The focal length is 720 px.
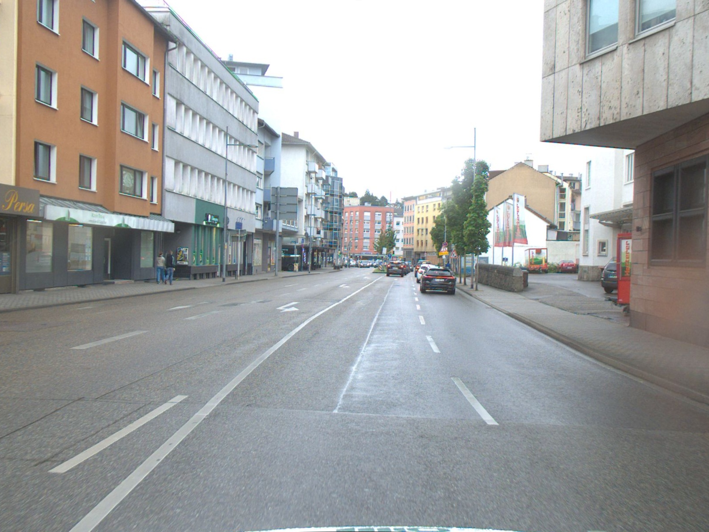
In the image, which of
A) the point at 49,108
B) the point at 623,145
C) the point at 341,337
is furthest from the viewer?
the point at 49,108

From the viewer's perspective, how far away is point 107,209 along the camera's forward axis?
32516 millimetres

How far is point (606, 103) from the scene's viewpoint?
16.0m

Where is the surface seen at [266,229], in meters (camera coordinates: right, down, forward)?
(-8.45, -3.29, 68.67)

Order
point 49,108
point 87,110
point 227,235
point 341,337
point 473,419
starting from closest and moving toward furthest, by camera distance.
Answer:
point 473,419 → point 341,337 → point 49,108 → point 87,110 → point 227,235

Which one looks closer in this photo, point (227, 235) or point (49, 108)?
point (49, 108)

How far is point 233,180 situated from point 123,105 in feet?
73.1

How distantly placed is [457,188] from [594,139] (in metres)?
33.0

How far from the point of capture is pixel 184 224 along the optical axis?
46174 millimetres

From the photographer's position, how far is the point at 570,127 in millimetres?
17230

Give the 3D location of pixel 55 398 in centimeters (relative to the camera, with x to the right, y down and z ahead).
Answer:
(-327, 138, 784)

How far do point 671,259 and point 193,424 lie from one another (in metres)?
13.5

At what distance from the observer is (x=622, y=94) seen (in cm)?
1543

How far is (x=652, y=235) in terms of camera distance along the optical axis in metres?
17.7

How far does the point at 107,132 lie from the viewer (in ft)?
106

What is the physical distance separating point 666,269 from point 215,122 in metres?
38.6

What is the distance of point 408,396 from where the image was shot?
8.74 m

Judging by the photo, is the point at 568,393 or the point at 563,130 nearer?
the point at 568,393

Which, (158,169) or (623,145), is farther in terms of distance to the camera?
(158,169)

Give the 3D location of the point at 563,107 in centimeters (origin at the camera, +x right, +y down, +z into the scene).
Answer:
(510, -370, 1745)

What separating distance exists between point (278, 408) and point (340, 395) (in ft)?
3.67

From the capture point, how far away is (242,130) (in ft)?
190

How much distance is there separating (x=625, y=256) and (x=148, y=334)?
15714 millimetres
